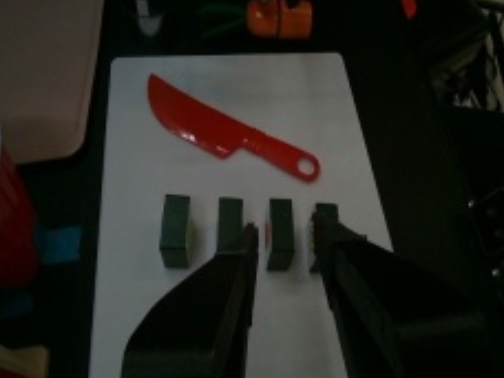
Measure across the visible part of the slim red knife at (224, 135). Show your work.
True span ≈ 17.6 cm
Opposite edges: (149, 97), (313, 180)
Apparent span = √((313 - 149)² + (180 - 97)²) = 184 px
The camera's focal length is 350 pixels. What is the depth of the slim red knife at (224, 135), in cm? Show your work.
Distance = focal length · true span / apparent span = 350 · 17.6 / 184 = 33.5 cm
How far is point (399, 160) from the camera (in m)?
0.369
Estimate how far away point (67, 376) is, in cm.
25.0
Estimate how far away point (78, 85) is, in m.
0.345
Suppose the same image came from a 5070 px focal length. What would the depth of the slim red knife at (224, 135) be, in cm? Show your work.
Distance = focal length · true span / apparent span = 5070 · 17.6 / 184 = 485.0 cm
